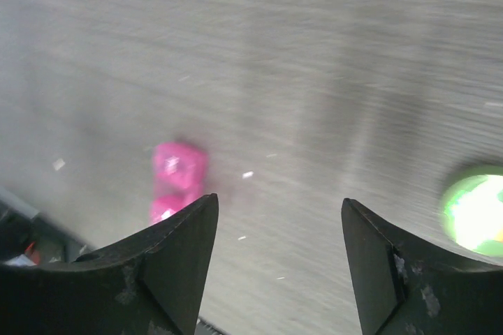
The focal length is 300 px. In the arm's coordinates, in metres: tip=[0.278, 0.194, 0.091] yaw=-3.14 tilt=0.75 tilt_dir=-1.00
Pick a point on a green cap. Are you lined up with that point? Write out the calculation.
Green cap: pixel (496, 206)
Going straight down, the gripper lands at: (328, 166)
Gap right in the image: about 0.100 m
Gap up in the image: about -0.006 m
Image right, in the arm's axes = (cos(yaw), sin(yaw)) = (cos(-3.14), sin(-3.14)) = (-1.000, -0.002)
Image up, in the arm's axes = (-sin(yaw), cos(yaw)) = (0.002, -1.000)
Move = gap right * image right + gap up * image up = 0.100 * (-1.000, -0.002) + (-0.006) * (0.002, -1.000) = (-0.100, 0.006) m
New position = tip + move = (0.278, 0.194) + (-0.100, 0.006) = (0.178, 0.200) m
Distance to move = sqrt((-0.100)^2 + 0.006^2) = 0.100 m
Lined up (within 0.02 m)? 0.100 >= 0.02, so no
